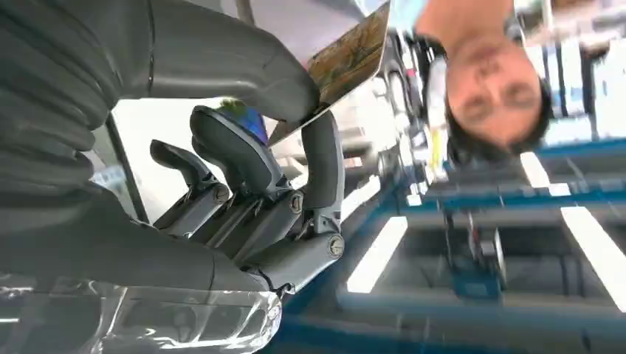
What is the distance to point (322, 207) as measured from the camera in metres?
0.127

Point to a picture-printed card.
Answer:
(347, 57)
